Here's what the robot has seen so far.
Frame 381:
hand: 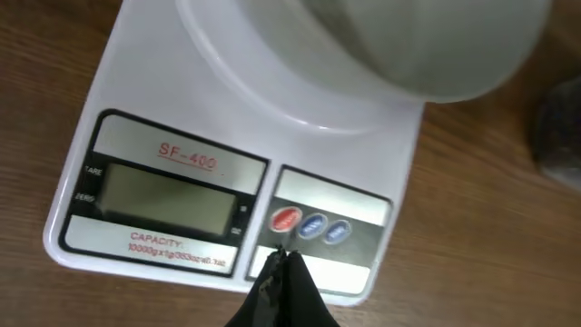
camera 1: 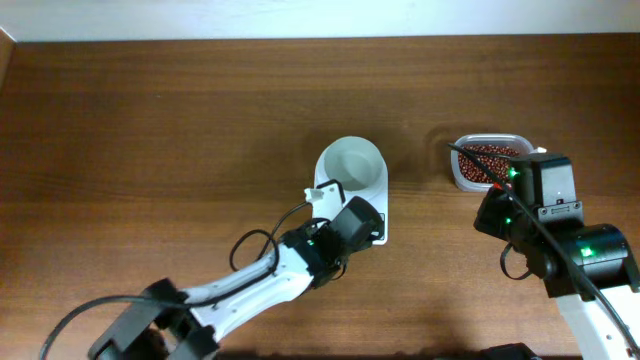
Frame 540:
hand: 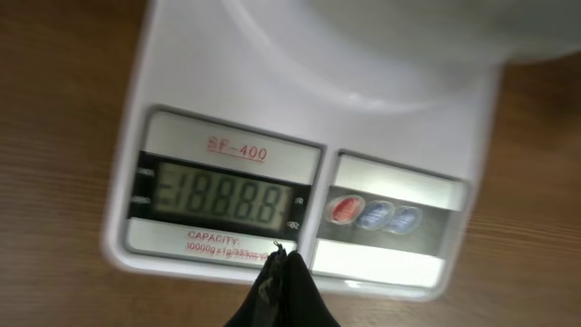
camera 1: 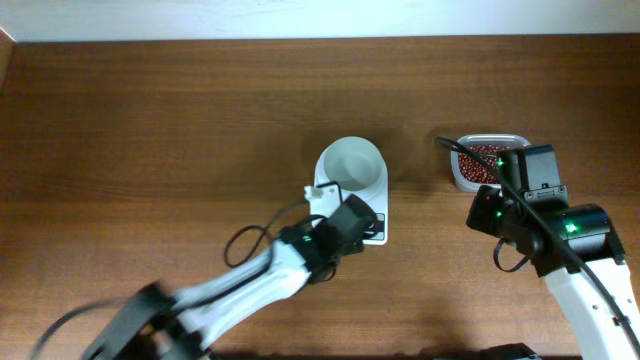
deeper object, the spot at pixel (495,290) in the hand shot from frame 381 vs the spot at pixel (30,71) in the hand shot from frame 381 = the spot at pixel (495,290) in the hand shot from frame 381
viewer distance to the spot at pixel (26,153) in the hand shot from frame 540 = 11.3 centimetres
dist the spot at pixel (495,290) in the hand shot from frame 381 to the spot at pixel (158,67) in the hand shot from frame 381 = 27.4 centimetres
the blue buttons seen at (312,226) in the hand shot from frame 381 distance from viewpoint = 14.4 centimetres
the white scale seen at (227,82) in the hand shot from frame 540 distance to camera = 10.9 centimetres
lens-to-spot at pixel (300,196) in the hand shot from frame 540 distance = 12.2 centimetres
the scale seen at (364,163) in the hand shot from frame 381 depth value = 15.1 centimetres
